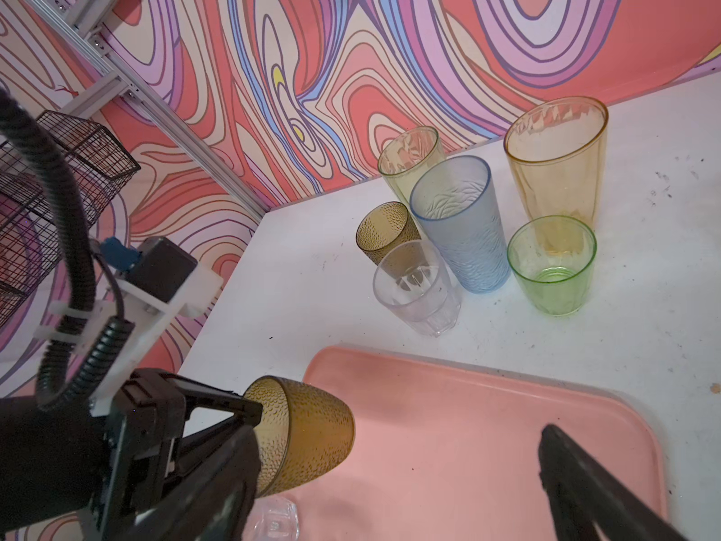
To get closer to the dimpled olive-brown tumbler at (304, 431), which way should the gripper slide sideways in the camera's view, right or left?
left

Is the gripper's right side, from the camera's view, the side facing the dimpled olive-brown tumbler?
no

